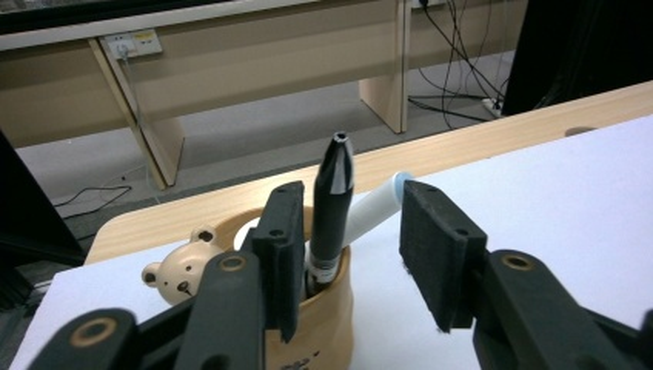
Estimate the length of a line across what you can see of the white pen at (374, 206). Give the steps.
Actual size ~ 1.3 cm
Edges: (367, 194), (384, 221)
Apparent size = sqrt((384 - 367)**2 + (221 - 194)**2) = 32 px
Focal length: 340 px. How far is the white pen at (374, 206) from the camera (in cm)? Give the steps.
Distance = focal length * actual size / apparent size = 340 * 1.3 / 32 = 13.8 cm
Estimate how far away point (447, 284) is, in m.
0.07
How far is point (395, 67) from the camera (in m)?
1.57
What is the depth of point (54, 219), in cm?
100.6
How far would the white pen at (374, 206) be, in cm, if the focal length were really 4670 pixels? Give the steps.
Distance = focal length * actual size / apparent size = 4670 * 1.3 / 32 = 189.7 cm
